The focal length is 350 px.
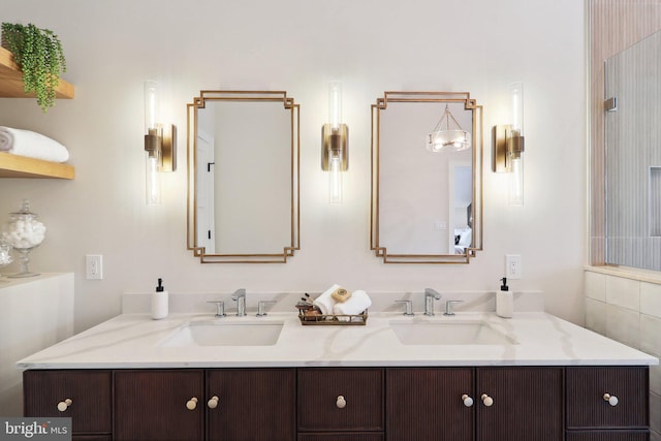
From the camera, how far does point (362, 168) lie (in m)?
1.84

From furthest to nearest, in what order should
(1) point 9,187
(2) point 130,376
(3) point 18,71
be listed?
(1) point 9,187
(3) point 18,71
(2) point 130,376

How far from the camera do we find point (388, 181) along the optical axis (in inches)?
72.1

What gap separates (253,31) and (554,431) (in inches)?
85.4

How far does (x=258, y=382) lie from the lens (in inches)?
48.1

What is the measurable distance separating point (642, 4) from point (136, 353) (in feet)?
9.01

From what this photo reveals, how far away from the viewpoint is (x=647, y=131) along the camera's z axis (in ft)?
5.17

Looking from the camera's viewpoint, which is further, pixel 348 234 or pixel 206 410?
pixel 348 234

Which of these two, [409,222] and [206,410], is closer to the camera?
[206,410]

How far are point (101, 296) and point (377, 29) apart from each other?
6.50 ft

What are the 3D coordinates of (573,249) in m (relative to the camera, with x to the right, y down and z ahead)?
(1.29, 0.15, 1.86)

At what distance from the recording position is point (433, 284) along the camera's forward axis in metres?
1.85

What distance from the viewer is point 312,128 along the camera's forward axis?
6.02ft

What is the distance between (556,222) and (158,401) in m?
2.00

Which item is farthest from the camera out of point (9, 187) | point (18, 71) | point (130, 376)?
point (9, 187)

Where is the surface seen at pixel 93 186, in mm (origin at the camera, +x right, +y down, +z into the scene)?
(-1205, -173, 1786)

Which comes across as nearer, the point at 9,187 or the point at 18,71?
the point at 18,71

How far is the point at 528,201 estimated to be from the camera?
1.86 m

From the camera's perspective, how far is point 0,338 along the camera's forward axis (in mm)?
1398

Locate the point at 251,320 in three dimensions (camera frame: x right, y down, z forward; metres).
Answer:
(-0.38, 0.48, 1.68)

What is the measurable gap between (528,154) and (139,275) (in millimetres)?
2120

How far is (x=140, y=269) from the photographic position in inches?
71.0

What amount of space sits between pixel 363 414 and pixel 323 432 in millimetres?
148
